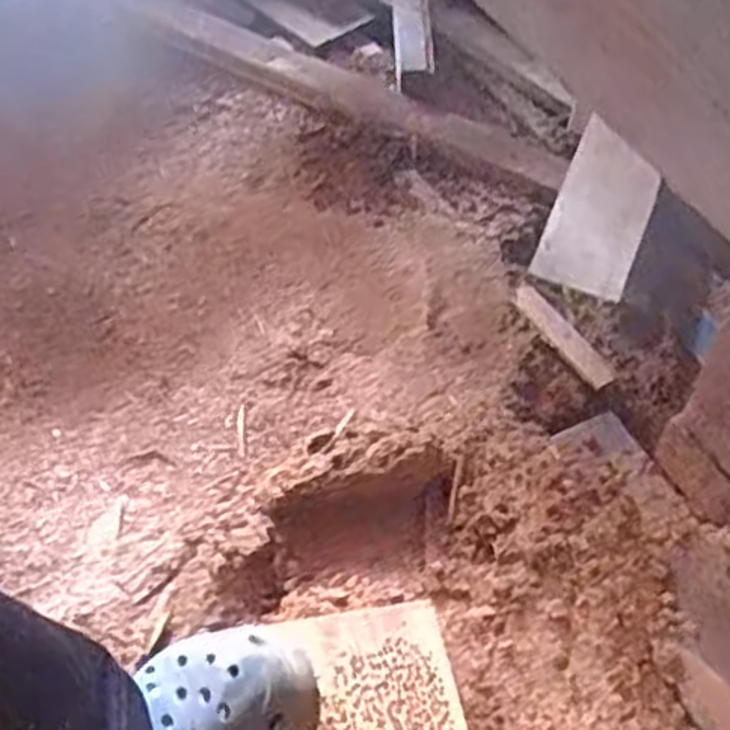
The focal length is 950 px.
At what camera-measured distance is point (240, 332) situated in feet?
2.77

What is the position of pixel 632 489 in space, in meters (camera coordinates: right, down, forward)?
(0.197, 0.092, 0.702)

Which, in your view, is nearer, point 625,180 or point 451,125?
point 625,180

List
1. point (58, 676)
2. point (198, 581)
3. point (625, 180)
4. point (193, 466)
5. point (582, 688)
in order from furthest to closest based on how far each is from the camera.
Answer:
1. point (625, 180)
2. point (193, 466)
3. point (198, 581)
4. point (582, 688)
5. point (58, 676)

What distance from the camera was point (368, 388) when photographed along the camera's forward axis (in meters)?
0.81

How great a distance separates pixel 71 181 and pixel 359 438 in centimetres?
46.3

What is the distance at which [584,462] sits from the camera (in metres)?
0.71

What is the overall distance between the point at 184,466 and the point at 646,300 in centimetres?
43.2

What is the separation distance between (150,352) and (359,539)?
0.27 metres

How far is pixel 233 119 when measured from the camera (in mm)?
1036

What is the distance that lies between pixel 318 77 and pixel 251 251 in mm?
275

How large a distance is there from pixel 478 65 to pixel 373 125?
0.17 metres

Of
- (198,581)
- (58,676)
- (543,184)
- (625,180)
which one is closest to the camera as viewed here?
(58,676)

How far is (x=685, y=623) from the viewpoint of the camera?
64.5cm

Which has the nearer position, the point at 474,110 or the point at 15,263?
the point at 15,263

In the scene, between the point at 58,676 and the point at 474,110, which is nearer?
the point at 58,676

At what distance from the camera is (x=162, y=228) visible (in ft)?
3.09

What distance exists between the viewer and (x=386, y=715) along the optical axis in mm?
591

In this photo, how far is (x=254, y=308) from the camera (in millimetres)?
865

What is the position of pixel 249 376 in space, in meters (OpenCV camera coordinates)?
(-0.099, 0.010, 0.820)

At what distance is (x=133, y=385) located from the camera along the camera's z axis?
81.7 cm

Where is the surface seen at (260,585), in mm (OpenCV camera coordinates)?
(-77, 163, 701)

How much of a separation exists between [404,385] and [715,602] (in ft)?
0.98
